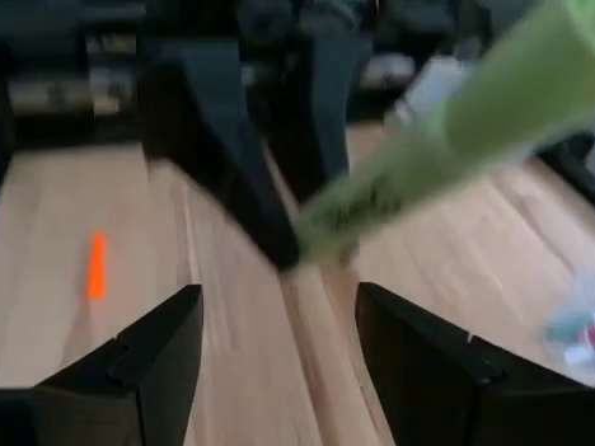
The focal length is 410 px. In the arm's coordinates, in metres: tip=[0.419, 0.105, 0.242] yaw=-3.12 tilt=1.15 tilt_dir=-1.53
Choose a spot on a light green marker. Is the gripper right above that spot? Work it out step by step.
Light green marker: at (561, 71)
Where the gripper would land: below the image
Gap right in the image: about 0.032 m
Gap up in the image: about -0.015 m, ignoring height (the point only appears above the landing spot because of the viewpoint)
Image right, in the arm's axes = (cos(yaw), sin(yaw)) = (cos(-3.12), sin(-3.12)) = (-1.000, -0.022)
Image up, in the arm's axes = (-sin(yaw), cos(yaw)) = (0.022, -1.000)
Move = gap right * image right + gap up * image up = 0.032 * (-1.000, -0.022) + (-0.015) * (0.022, -1.000) = (-0.032, 0.014) m
Goal = tip + move = (0.419, 0.105) + (-0.032, 0.014) = (0.387, 0.119) m
Distance to move = sqrt((-0.032)^2 + 0.014^2) = 0.035 m
Lined up (within 0.02 m)? 0.035 >= 0.02, so no
